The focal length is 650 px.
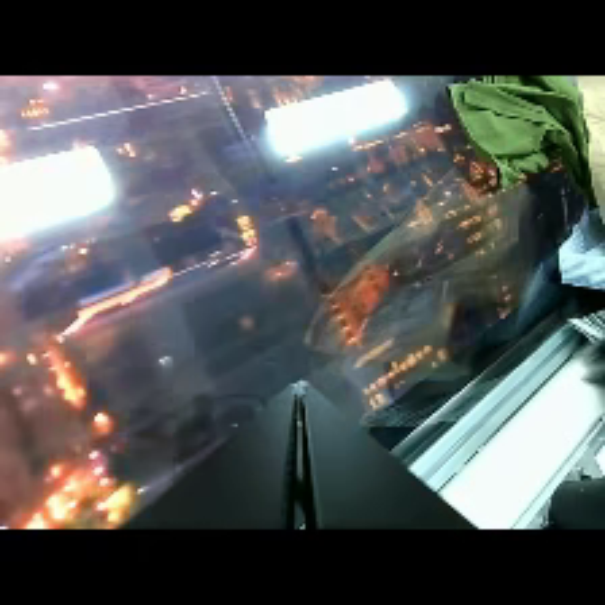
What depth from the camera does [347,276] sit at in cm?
64.5

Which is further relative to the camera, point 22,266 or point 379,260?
point 379,260

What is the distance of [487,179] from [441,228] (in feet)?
0.43

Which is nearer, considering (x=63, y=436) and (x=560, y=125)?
(x=63, y=436)

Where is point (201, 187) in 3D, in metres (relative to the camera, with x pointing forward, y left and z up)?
(0.568, 0.071, 0.110)

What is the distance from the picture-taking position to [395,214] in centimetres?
71.0

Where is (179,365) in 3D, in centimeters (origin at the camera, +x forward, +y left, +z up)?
(51.4, 8.2, -4.2)

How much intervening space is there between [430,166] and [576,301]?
302 mm

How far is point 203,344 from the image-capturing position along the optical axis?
1.743 ft

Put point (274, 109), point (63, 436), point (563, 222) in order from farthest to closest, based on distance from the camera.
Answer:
point (563, 222) → point (274, 109) → point (63, 436)

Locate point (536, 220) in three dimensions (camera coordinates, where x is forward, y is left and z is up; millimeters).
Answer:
(868, -339, 125)

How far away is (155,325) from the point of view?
51.0cm

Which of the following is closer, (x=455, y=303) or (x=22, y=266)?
(x=22, y=266)

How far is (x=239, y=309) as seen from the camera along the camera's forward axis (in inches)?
22.00

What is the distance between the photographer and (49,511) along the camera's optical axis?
432mm

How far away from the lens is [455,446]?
70.4 centimetres

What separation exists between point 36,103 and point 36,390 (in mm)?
223

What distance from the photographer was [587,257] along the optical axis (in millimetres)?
898

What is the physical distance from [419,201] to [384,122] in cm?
9.7

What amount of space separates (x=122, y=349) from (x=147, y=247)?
0.289ft

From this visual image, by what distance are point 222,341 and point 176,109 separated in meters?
0.21

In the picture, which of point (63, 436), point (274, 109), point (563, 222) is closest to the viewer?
point (63, 436)

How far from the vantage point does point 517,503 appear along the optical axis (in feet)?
2.30
